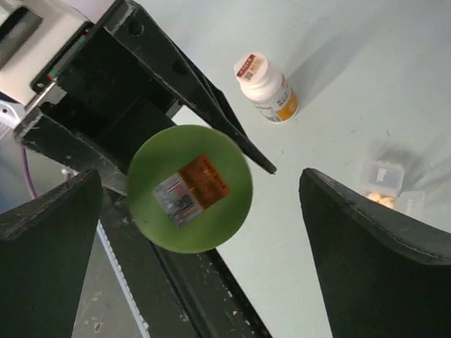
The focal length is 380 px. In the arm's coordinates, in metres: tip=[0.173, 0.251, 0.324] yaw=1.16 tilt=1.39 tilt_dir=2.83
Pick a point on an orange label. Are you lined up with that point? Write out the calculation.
Orange label: pixel (208, 188)
Where the gripper would land if it went straight down: (200, 174)
Error right in the image ≈ 0.005 m
Error up in the image ≈ -0.007 m
Image right, in the arm's axes = (cos(yaw), sin(yaw)) = (cos(1.16), sin(1.16)) = (0.399, 0.917)
Image up, in the arm's axes = (-sin(yaw), cos(yaw)) = (-0.917, 0.399)
Move = error right * image right + error up * image up = 0.005 * (0.399, 0.917) + (-0.007) * (-0.917, 0.399) = (0.008, 0.002) m
New position = tip + move = (0.173, 0.251) + (0.008, 0.002) = (0.181, 0.253) m
Length of the move = sqrt(0.008^2 + 0.002^2) = 0.008 m
Lined up (within 0.02 m)? 0.008 < 0.02, so yes
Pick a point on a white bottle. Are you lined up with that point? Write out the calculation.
White bottle: pixel (267, 89)
Where the gripper would land if it went straight down: (200, 174)
Error right in the image ≈ -0.036 m, ignoring height (the point only appears right of the landing spot because of the viewpoint)
Error up in the image ≈ 0.181 m
Image right, in the arm's axes = (cos(yaw), sin(yaw)) = (cos(1.16), sin(1.16)) = (0.399, 0.917)
Image up, in the arm's axes = (-sin(yaw), cos(yaw)) = (-0.917, 0.399)
Move = error right * image right + error up * image up = -0.036 * (0.399, 0.917) + 0.181 * (-0.917, 0.399) = (-0.180, 0.039) m
New position = tip + move = (0.173, 0.251) + (-0.180, 0.039) = (-0.007, 0.290) m
Length of the move = sqrt((-0.180)^2 + 0.039^2) = 0.184 m
Lined up (within 0.02 m)? 0.184 >= 0.02, so no
